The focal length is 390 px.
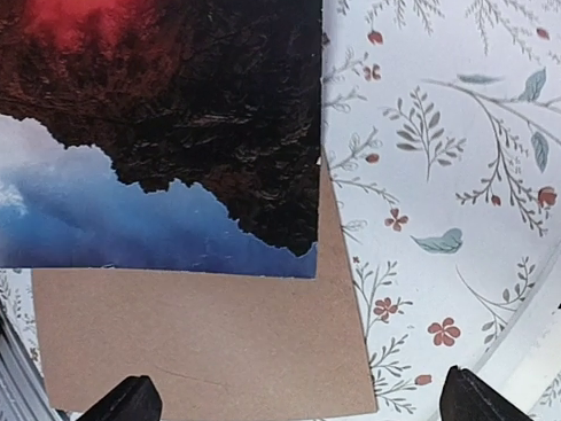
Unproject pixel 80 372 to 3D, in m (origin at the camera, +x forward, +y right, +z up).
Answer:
(0.286, -0.171, -0.139)

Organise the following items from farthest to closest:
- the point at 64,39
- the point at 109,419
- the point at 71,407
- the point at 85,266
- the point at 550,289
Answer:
the point at 71,407, the point at 85,266, the point at 64,39, the point at 550,289, the point at 109,419

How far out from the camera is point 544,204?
18.0cm

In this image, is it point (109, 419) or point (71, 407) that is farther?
point (71, 407)

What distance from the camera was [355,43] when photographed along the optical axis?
0.235m

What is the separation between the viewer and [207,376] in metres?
0.241

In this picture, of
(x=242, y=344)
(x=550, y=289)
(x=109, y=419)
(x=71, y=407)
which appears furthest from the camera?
(x=71, y=407)

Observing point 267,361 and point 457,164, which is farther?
point 267,361

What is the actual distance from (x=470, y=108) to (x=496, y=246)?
0.080 meters

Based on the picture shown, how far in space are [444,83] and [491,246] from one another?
99mm

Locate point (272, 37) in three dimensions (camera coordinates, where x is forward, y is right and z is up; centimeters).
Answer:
(22.7, -0.5, 10.8)

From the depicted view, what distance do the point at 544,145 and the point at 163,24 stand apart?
9.11 inches

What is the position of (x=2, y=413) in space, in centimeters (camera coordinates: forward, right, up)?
(33.2, -32.2, -23.6)

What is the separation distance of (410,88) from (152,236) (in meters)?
0.175

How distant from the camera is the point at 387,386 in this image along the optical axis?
0.199 meters

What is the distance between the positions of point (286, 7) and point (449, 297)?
0.659ft

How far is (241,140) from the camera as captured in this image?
22.8 cm

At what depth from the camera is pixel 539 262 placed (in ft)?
0.581

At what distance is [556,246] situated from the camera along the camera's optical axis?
0.571 ft

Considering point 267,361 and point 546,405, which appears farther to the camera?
point 267,361

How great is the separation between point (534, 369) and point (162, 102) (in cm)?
25.1

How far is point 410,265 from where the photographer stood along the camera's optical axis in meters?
0.205

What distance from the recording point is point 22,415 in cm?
31.7
